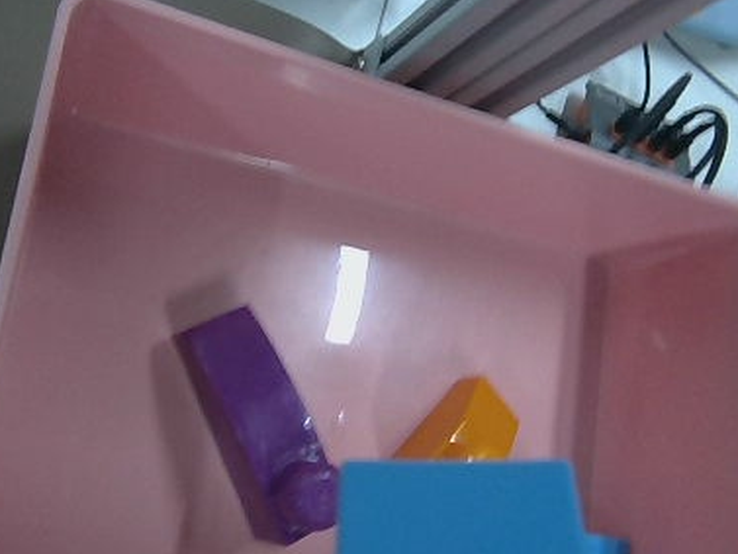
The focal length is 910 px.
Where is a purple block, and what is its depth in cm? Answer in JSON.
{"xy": [282, 472], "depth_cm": 35.9}
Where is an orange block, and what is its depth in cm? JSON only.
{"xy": [472, 425], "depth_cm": 41.9}
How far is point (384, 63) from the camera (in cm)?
42.8
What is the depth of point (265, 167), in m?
0.424
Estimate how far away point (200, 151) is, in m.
0.412
